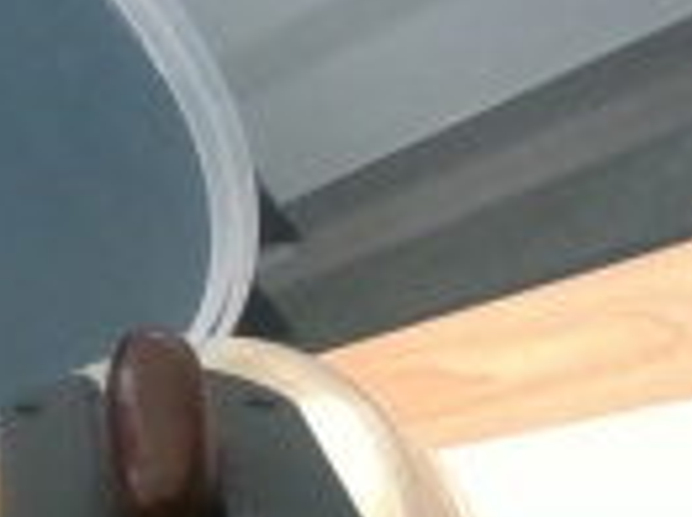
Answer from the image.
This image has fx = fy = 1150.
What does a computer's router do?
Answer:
Directs data between networks
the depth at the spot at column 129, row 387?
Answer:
Looks like 9.7 centimetres.
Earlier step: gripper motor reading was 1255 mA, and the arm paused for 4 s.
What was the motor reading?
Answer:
The gripper motor reading was 1255 mA.
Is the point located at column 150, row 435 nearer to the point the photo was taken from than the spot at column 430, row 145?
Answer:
Yes
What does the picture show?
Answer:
A blurry close-up of a curved, pale-rimmed object and a dark brown rounded piece between grey parts, with grey bands and a wood-like strip behind.
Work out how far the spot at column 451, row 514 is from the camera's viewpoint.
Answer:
Depth: 18.5 centimetres.
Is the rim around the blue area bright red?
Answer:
No, the rim around the blue area is whitish.
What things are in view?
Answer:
Blue surface with pale rim, brown rounded piece, grey parts, cream curved edge, grey bands, wood-like strip
